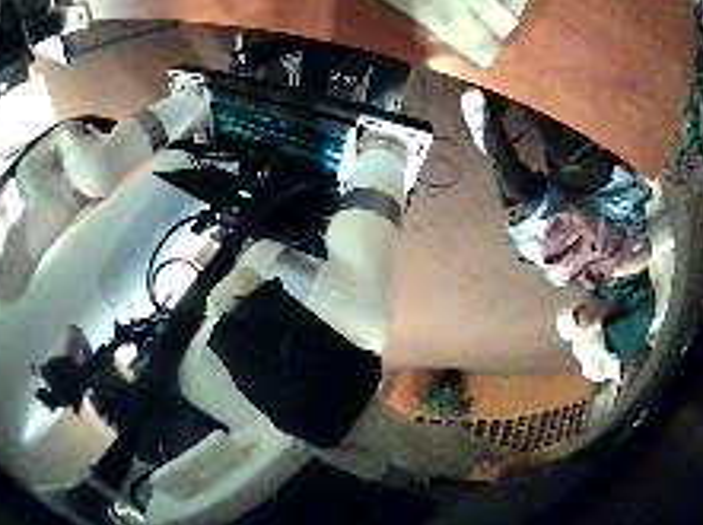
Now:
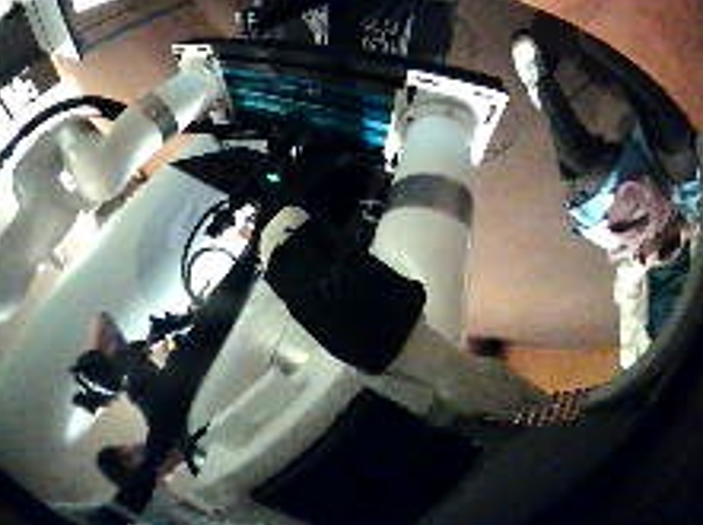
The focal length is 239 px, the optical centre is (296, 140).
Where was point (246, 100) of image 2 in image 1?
[226, 125]
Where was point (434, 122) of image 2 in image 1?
[377, 154]
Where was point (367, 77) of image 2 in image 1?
[327, 116]
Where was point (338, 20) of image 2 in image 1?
[310, 66]
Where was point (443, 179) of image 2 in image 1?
[376, 192]
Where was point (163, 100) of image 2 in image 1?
[158, 116]
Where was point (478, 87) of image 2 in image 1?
[410, 129]
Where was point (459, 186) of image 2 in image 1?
[387, 197]
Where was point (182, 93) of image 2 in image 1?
[174, 113]
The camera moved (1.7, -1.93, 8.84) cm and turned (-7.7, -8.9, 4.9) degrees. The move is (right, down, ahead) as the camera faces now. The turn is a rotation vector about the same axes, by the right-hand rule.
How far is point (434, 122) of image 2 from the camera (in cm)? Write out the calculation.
In image 1: (377, 154)
Lens distortion: too large to triangulate
Depth by eye ~ 27.2 cm
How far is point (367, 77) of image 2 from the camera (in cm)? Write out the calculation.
In image 1: (327, 116)
Lens distortion: small
Without the rotation = (327, 116) rotated by (7.7, 8.9, -4.9) degrees = (363, 77)
Parallax in x = 363 - 367 = -4 px, too small to triangulate
Depth by eye ~ 32.3 cm
